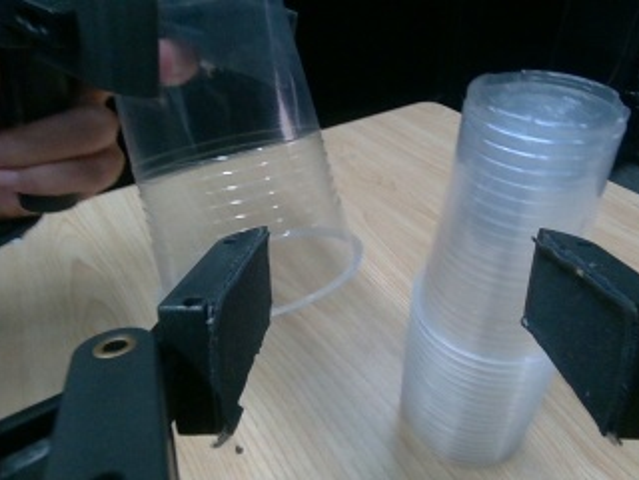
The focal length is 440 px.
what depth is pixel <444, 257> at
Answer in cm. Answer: That's 16.7 cm.
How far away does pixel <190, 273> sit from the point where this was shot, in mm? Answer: It's roughly 81 mm from the lens.
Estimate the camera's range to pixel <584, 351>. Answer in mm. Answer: About 77 mm from the camera.
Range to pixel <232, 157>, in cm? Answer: 12.1 cm from the camera.
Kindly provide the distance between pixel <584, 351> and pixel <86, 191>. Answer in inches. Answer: roughly 8.0 in
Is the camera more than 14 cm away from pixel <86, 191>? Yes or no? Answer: Yes
